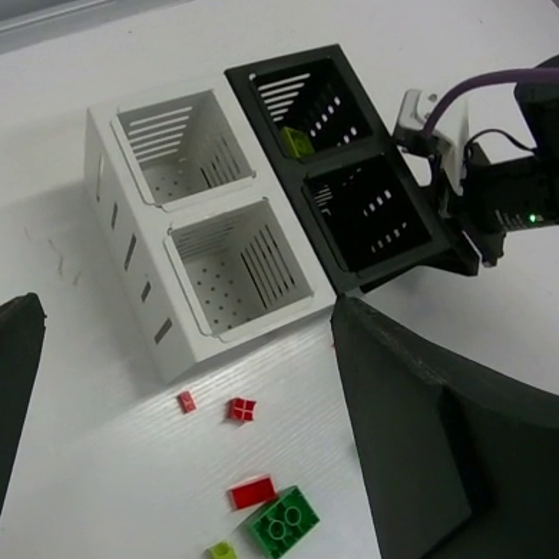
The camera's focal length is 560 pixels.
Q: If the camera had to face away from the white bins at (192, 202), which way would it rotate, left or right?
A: Right
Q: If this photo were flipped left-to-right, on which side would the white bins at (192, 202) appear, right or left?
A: Right
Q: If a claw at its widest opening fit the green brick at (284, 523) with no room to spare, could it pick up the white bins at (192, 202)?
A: No
